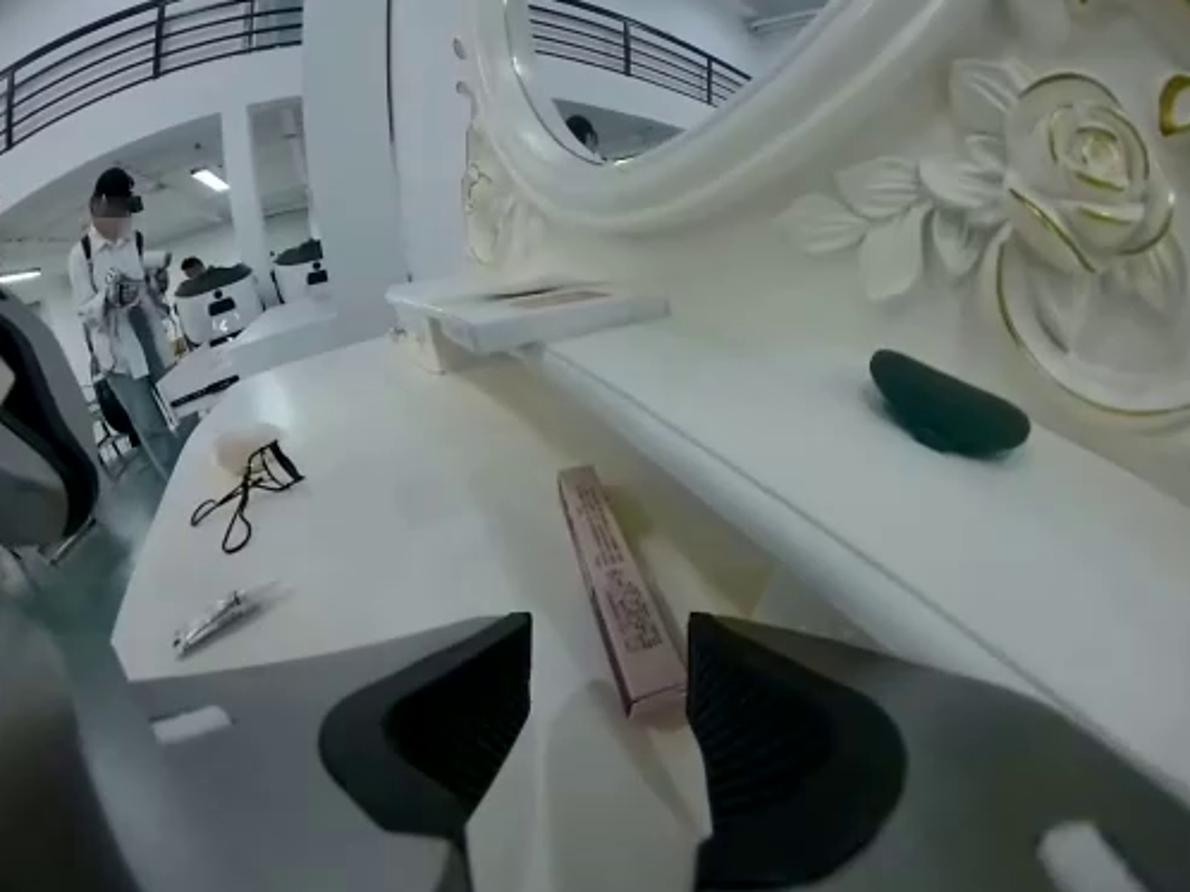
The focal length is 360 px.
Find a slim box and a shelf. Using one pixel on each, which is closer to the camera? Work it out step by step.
Slim box: at (620, 582), depth: about 13.6 cm
Shelf: at (806, 481), depth: about 7.7 cm
Depths: 7.7 < 13.6
Answer: shelf
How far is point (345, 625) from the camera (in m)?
0.131
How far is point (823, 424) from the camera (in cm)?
9.6
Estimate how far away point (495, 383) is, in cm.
35.9
